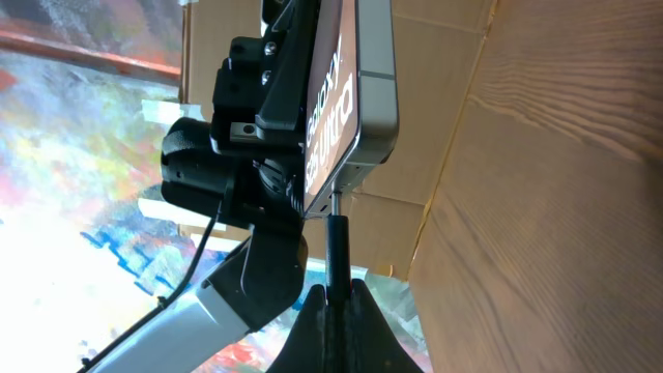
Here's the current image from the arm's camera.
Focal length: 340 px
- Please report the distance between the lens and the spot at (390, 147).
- In this image, the depth of the spot at (390, 147) is roughly 6.8 cm.
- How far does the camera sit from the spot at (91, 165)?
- The distance from the camera to the spot at (91, 165) is 84.5 cm.
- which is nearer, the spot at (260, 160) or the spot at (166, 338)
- Depth-wise, of the spot at (260, 160) and the spot at (166, 338), the nearer is the spot at (260, 160).
